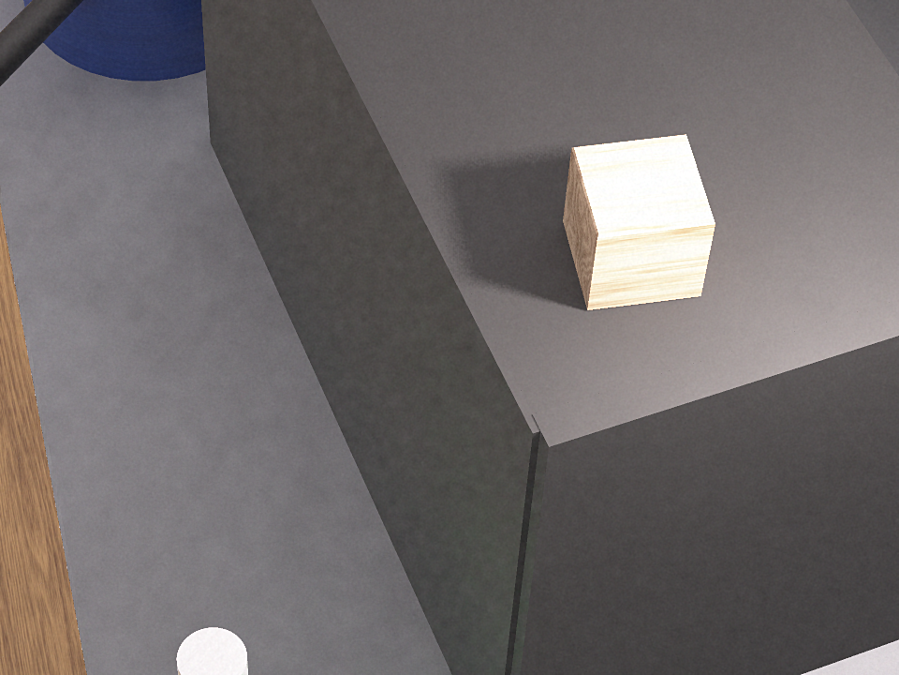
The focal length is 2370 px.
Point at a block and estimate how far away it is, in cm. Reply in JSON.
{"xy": [638, 221], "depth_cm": 99.9}
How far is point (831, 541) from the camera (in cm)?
116.5
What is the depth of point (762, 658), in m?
1.243
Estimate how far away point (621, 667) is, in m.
1.183
